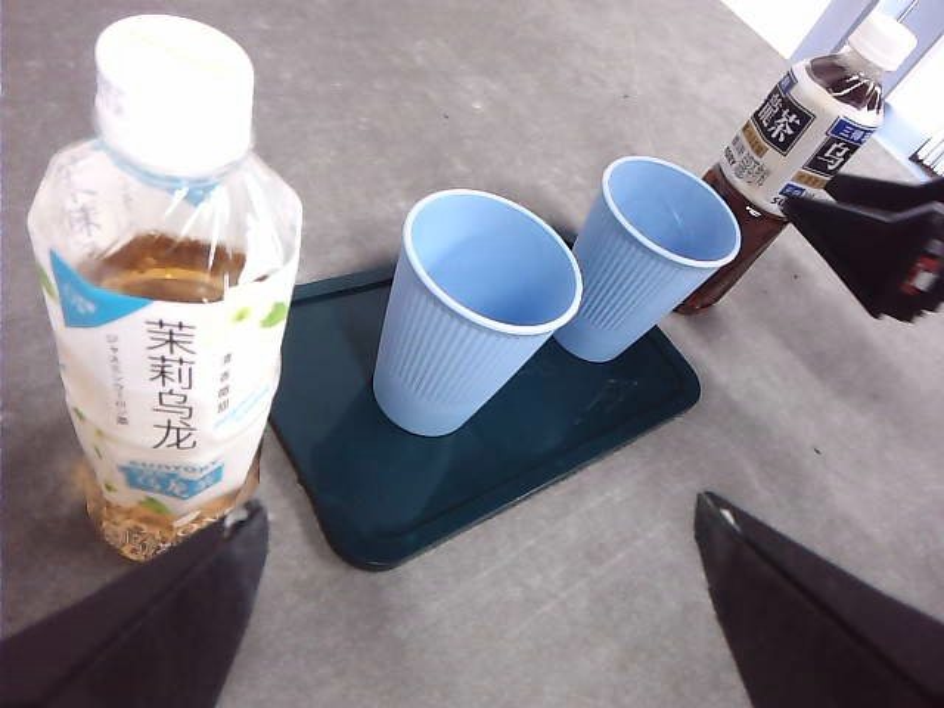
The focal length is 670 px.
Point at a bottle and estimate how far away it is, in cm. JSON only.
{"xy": [165, 232], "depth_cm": 15.0}
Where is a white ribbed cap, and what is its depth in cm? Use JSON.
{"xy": [174, 80], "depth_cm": 13.4}
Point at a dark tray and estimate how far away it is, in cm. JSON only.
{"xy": [391, 493], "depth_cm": 32.7}
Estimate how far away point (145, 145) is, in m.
0.138
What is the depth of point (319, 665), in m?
0.276
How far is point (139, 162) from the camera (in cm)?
14.2
